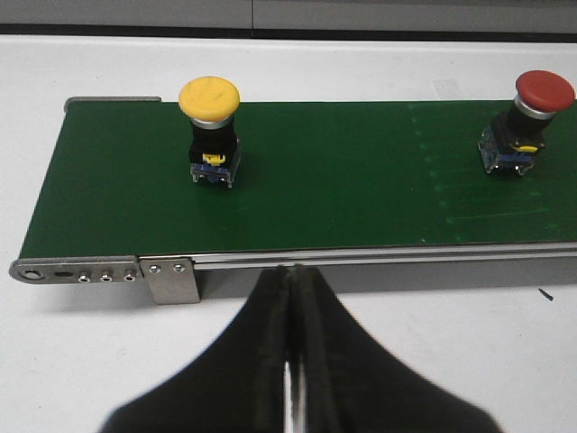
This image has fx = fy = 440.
1. Checking: how far is the spot at pixel (41, 364) from my camera right now, in centimeters? No need to be exact. Say it as you would aloud.
Thirty-one centimetres
2. Where along the depth axis is the spot at pixel (108, 142), counting from the camera, in centimeters? No need to be exact. Say it as you would aloud.
Thirty-five centimetres
3. From this vantage point, how far off is the spot at pixel (105, 158), in centimeters? No need to be exact. Say it as you would aloud.
Thirty-four centimetres
4. Can you tell how far the spot at pixel (258, 45) is from the camera, in centimeters? No need to be exact. Say it as you would aloud.
Fifty-four centimetres
